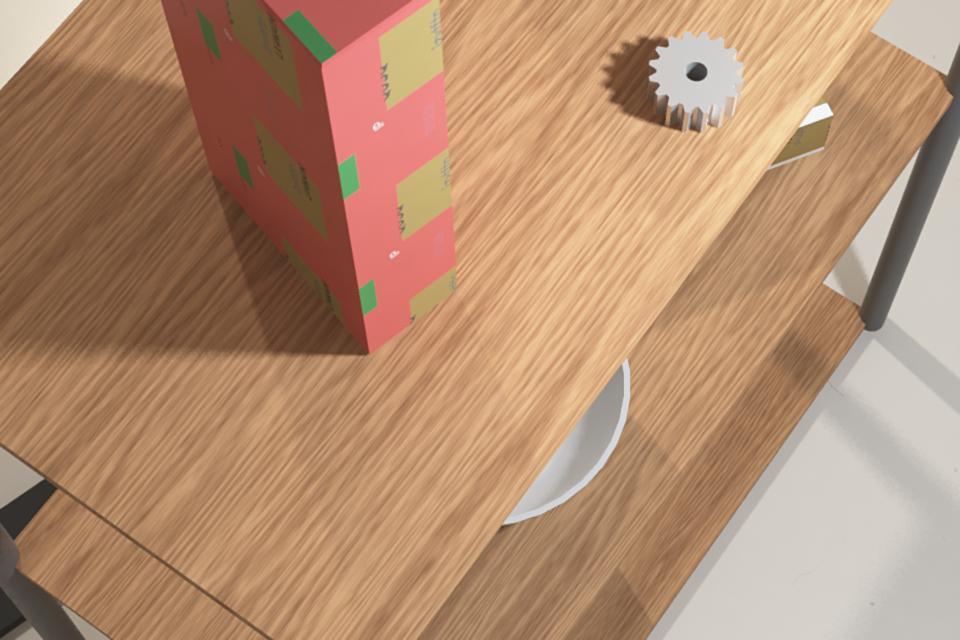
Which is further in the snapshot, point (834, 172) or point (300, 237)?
point (834, 172)

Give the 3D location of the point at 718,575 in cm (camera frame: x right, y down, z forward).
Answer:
(15.1, 16.1, 131.1)

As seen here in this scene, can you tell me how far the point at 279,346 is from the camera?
28.17 inches

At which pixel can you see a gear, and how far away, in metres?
(694, 81), 0.738 metres

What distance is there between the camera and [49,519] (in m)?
1.01

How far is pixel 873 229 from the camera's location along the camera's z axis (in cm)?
140.6

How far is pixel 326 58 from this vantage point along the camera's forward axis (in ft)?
1.76

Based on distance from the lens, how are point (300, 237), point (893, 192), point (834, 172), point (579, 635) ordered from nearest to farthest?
point (300, 237) → point (834, 172) → point (579, 635) → point (893, 192)

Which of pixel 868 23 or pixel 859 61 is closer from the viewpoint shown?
pixel 868 23

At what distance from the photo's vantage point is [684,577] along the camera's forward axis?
4.272ft

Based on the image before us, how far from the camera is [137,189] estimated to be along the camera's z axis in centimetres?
74.1

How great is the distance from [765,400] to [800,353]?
41mm

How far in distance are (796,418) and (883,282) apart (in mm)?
107

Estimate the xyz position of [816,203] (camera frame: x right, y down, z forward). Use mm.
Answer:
(174, -60, 1070)

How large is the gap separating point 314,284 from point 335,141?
0.487ft

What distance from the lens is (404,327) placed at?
71.5 cm

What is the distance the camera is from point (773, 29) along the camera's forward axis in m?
0.76

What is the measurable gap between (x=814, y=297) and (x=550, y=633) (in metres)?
0.47
